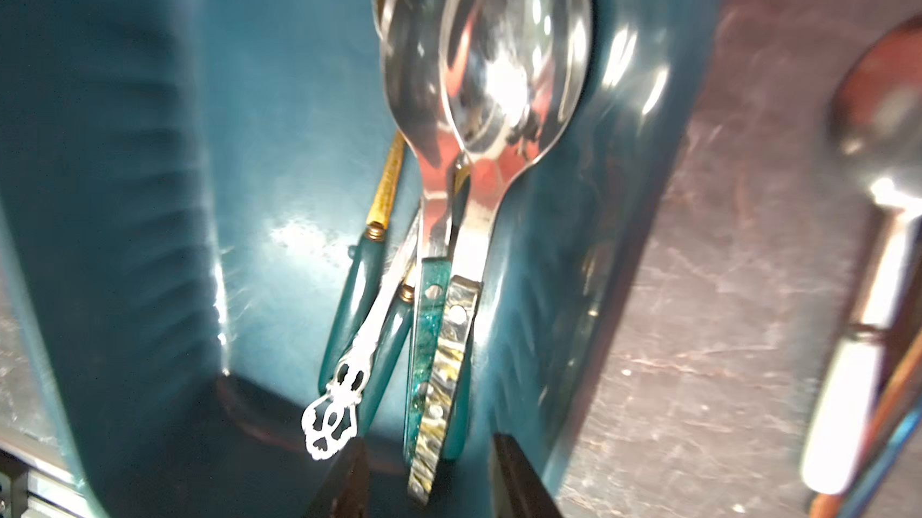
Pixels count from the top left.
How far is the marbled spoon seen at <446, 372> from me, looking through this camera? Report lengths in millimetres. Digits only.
147
